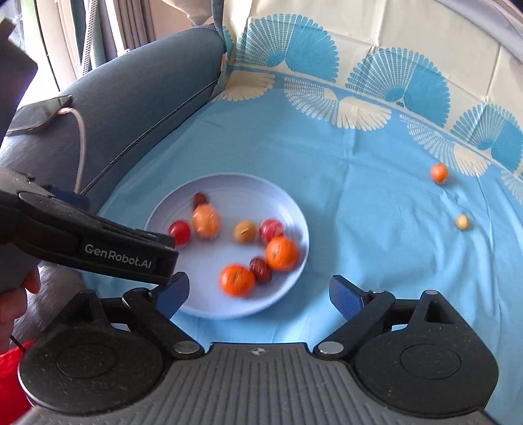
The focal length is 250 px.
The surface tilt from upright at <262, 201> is 71°.
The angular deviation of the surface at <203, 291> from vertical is 83°.
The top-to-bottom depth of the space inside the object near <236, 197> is 0.8 inches.
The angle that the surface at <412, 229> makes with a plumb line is 90°.
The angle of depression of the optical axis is 52°.
